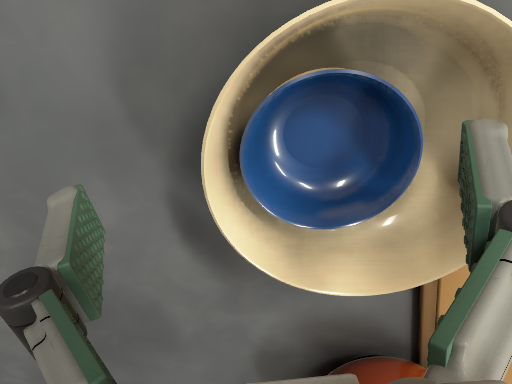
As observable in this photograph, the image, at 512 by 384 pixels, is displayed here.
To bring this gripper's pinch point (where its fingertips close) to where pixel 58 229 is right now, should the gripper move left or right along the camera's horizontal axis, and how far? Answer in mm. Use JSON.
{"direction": "left", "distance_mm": 68}

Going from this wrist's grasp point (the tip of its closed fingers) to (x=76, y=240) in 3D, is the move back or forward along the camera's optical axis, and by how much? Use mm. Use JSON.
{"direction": "back", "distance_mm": 26}

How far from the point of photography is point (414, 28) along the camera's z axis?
175 millimetres

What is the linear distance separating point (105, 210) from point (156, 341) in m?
0.124

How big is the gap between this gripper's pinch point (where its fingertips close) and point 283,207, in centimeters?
5.0

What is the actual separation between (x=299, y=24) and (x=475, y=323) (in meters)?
0.107

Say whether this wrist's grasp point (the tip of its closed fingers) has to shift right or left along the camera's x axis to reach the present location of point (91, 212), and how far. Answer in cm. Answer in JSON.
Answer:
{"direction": "left", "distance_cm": 6.8}

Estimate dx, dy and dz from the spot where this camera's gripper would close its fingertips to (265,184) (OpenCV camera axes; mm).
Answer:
(0, 1, 47)

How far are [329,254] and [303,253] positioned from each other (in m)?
0.015

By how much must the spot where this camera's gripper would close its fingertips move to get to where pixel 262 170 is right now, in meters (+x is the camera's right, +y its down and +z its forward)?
(-0.001, -0.006, 0.048)

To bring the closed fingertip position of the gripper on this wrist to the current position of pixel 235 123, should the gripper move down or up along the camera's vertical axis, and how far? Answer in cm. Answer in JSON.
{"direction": "up", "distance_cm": 2.7}

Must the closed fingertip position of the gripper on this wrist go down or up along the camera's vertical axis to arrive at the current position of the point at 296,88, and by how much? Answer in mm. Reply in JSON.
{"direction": "up", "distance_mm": 43}

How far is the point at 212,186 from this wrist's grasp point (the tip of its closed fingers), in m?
0.034

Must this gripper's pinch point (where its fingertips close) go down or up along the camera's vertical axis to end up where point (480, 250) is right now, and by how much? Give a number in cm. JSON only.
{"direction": "down", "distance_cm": 2.0}

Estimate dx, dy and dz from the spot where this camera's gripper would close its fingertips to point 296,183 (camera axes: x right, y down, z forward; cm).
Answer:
(1.7, 0.0, 5.9)

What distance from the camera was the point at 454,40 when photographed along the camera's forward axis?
174 millimetres

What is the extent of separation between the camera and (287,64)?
18.7 centimetres

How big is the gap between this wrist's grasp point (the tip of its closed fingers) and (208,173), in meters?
0.031

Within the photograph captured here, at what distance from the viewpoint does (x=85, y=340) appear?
9.8cm

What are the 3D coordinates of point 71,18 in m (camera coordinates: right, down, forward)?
(-0.085, -0.080, 0.192)
